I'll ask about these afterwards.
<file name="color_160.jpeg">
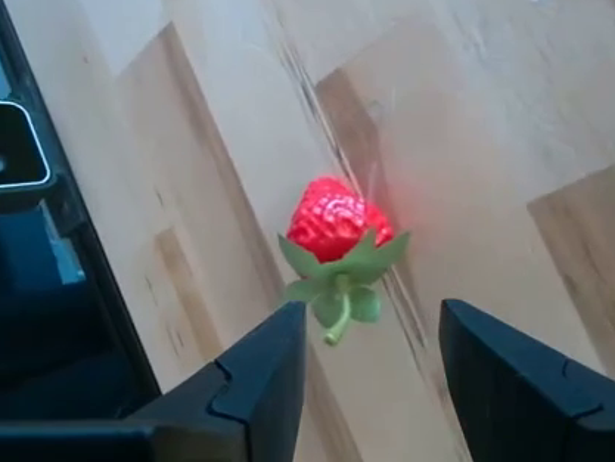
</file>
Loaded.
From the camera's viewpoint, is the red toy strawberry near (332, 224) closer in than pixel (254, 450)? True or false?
false
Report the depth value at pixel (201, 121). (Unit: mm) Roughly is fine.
around 185 millimetres
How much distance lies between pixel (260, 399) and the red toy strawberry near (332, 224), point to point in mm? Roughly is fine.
around 74 millimetres
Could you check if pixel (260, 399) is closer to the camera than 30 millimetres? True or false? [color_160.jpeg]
false
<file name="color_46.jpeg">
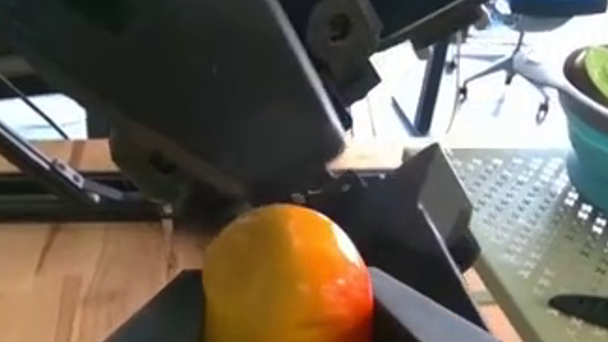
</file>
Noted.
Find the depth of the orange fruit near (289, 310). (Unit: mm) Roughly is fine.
around 81 millimetres
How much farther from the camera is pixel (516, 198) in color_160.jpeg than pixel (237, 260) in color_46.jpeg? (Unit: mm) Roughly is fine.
38 millimetres
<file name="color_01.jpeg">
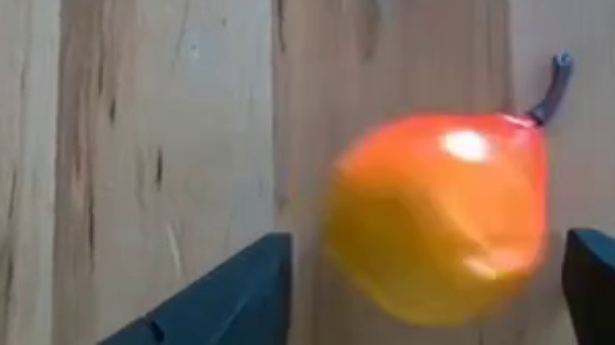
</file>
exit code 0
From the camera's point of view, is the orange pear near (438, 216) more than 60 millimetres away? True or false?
true
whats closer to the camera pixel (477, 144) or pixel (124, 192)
pixel (477, 144)
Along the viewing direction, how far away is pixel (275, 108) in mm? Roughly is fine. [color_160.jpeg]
around 165 millimetres
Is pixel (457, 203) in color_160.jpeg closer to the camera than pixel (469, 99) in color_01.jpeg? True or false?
false
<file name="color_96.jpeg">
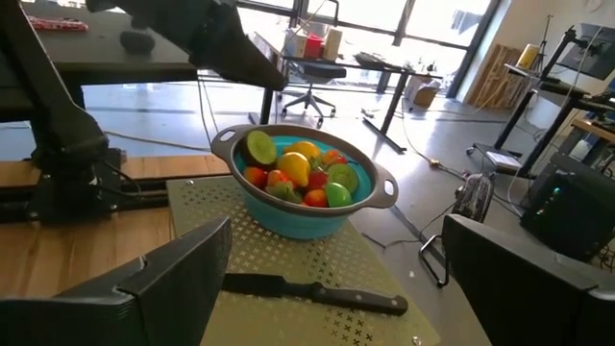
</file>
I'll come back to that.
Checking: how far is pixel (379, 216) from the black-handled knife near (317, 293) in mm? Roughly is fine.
around 1896 millimetres
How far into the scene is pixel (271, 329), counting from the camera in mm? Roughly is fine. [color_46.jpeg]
around 81 millimetres
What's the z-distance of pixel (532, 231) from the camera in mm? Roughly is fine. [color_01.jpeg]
around 96 millimetres
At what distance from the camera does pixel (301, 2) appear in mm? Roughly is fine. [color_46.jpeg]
around 152 millimetres
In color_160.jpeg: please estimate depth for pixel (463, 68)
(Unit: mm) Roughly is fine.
around 129 millimetres
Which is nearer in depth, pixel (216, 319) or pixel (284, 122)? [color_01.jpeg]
pixel (216, 319)
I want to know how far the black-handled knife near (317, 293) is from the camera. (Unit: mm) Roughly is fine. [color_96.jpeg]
around 322 millimetres
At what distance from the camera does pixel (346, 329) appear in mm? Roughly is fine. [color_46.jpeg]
around 86 millimetres
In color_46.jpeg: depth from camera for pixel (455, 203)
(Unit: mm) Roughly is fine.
around 169 millimetres
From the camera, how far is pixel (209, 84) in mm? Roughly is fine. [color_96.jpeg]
around 3421 millimetres
